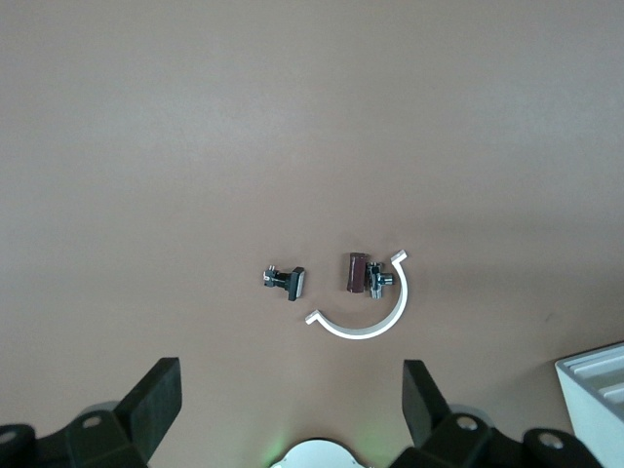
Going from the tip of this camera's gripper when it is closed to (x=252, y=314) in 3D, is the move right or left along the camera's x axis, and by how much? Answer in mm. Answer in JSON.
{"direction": "left", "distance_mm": 99}

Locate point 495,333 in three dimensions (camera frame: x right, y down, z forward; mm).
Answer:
(306, 162, 635)

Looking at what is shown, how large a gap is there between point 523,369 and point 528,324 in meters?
0.083

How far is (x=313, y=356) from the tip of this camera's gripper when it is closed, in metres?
0.519

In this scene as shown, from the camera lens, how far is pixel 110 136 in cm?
61.0

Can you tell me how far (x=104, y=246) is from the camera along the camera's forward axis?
647mm

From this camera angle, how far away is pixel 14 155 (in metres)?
0.625

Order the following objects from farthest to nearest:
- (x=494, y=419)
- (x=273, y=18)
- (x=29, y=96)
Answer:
(x=494, y=419), (x=29, y=96), (x=273, y=18)

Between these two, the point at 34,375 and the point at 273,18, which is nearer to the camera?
the point at 273,18

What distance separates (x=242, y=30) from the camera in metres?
0.567

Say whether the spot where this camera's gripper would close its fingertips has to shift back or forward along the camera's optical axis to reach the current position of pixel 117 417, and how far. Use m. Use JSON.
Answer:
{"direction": "back", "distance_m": 0.053}

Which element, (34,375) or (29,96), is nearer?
(29,96)

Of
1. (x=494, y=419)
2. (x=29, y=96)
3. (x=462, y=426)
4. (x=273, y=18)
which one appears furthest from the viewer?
(x=494, y=419)

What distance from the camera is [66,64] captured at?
59.2 centimetres

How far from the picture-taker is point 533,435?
100 mm

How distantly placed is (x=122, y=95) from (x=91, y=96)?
2.05 inches

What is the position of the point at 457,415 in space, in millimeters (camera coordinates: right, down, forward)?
(42, 53, 111)

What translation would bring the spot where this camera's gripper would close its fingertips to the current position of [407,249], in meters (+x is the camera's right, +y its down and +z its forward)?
(0.160, -0.044, 0.452)

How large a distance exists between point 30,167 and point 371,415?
72.8 cm

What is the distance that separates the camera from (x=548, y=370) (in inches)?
25.30

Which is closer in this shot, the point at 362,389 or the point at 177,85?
the point at 177,85

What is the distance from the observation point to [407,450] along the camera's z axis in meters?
0.087

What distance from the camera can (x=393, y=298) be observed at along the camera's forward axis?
0.633 meters

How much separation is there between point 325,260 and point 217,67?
0.347 metres

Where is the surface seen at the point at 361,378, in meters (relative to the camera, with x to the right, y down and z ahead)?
(0.081, 0.248, 0.666)

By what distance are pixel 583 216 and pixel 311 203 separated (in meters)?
0.430

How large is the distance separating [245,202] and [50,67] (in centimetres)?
37.3
